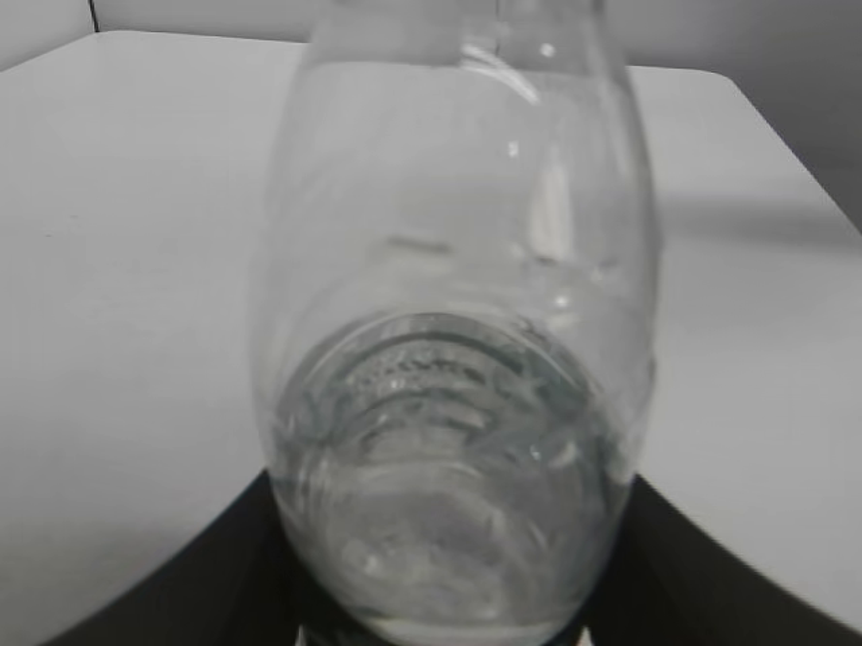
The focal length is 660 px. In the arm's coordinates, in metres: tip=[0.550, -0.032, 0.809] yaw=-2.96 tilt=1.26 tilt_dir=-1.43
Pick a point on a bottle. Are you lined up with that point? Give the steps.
Bottle: at (455, 275)
Going straight down, the gripper lands: below the image
Gap right in the image ≈ 0.014 m
Gap up in the image ≈ 0.156 m
Image right, in the arm's axes = (cos(yaw), sin(yaw)) = (cos(-2.96), sin(-2.96)) = (-0.984, -0.181)
Image up, in the arm's axes = (-sin(yaw), cos(yaw)) = (0.181, -0.984)
Move = gap right × image right + gap up × image up = 0.014 × (-0.984, -0.181) + 0.156 × (0.181, -0.984) = (0.014, -0.156) m
Target = tip + move = (0.550, -0.032) + (0.014, -0.156) = (0.564, -0.188) m
Distance to move = √(0.014² + (-0.156)²) = 0.157 m
Lined up (within 0.02 m)? 0.157 ≥ 0.02, so no
